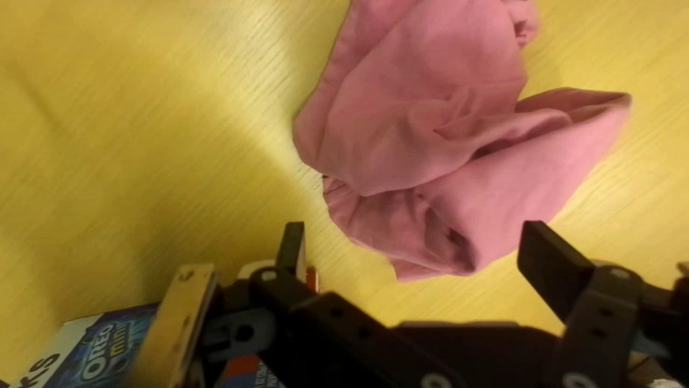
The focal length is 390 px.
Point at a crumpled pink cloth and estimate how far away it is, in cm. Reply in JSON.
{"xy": [430, 123], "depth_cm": 21.7}
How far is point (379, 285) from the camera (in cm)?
36.4
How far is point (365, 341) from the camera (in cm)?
8.1
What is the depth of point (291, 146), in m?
0.314
